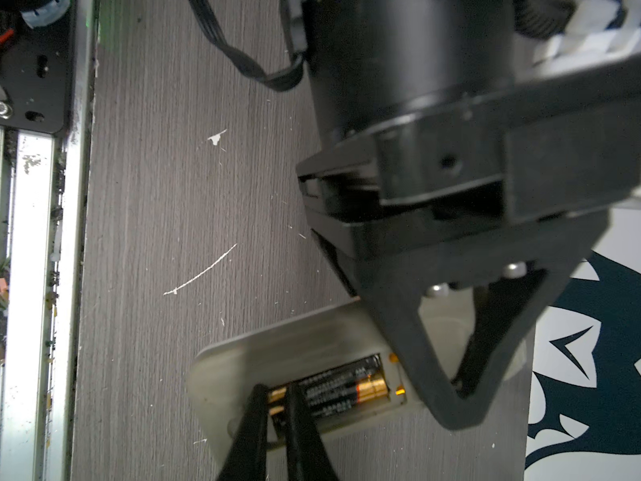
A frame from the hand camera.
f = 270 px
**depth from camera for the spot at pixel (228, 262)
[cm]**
25.7cm

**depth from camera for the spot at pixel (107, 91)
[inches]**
7.9in

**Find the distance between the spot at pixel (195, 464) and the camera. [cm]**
24.4cm

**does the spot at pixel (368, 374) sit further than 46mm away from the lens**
Yep

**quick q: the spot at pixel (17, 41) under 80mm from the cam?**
Nope

